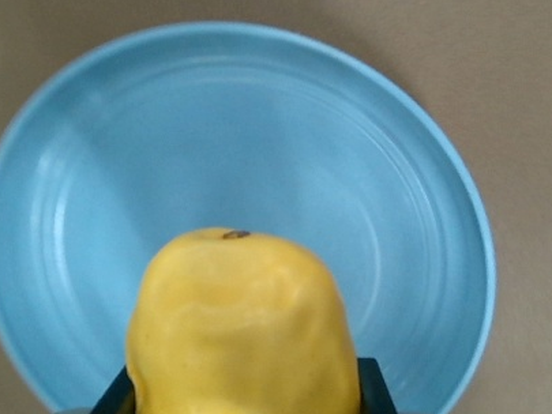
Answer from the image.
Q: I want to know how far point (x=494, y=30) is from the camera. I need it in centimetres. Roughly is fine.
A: Roughly 18 cm.
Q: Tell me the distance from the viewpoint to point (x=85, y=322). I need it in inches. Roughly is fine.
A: 9 in from the camera.
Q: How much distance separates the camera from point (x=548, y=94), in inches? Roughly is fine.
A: Depth: 7 in.
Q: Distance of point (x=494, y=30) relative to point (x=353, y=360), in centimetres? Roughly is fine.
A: That's roughly 13 cm.
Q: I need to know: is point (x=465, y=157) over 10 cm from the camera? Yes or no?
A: yes
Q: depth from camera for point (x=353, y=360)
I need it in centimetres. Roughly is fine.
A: 14 cm.
